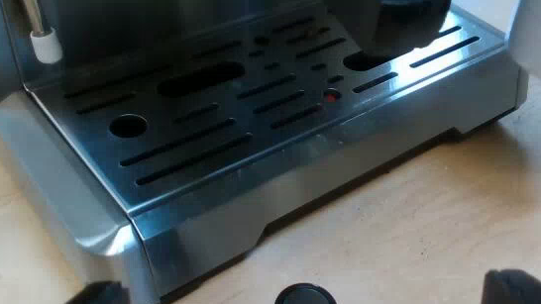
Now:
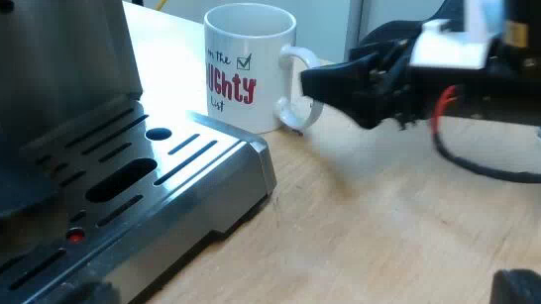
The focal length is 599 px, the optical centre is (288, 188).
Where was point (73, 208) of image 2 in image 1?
[332, 70]
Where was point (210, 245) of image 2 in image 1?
[442, 144]
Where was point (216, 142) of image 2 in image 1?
[477, 39]
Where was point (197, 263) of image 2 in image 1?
[426, 158]
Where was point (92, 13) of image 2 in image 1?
out of view
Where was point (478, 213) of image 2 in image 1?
out of view
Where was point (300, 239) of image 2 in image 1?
[539, 163]
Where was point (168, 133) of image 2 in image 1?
hidden
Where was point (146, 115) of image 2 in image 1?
out of view
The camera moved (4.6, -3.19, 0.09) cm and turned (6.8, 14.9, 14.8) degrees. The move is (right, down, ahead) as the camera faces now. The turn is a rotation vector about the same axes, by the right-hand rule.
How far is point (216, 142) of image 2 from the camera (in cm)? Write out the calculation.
In image 1: (477, 39)
Lens distortion: small
Without the rotation = (477, 39) rotated by (-6.8, -14.9, -14.8) degrees = (282, 95)
Disparity in x = 282 − 216 = 66 px
Pixels from centre = 282 − 288 = -6 px
Depth = (focal length × move right − pixels from centre × move ahead) ÷ disparity = (599 × 4.6 − (-6) × 0.09) ÷ 66 = (2755.4 − (-0.54)) ÷ 66 = 2755.94 ÷ 66 = 41.8 cm
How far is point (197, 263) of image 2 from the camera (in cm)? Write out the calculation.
In image 1: (426, 158)
Lens distortion: small
Without the rotation = (426, 158) rotated by (-6.8, -14.9, -14.8) degrees = (267, 215)
Disparity in x = 267 − 197 = 70 px
Pixels from centre = 267 − 288 = -21 px
Depth = (focal length × move right − pixels from centre × move ahead) ÷ disparity = (599 × 4.6 − (-21) × 0.09) ÷ 70 = (2755.4 − (-1.89)) ÷ 70 = 2757.29 ÷ 70 = 39.4 cm
